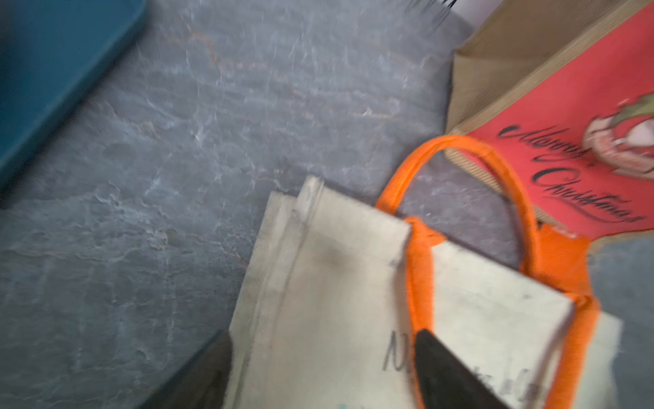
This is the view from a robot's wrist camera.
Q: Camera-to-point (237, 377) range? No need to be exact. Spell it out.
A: twelve centimetres
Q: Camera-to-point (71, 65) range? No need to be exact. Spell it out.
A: thirteen centimetres
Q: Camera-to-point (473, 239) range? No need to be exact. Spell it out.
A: twenty-two centimetres
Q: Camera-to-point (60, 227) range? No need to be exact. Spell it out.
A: eleven centimetres
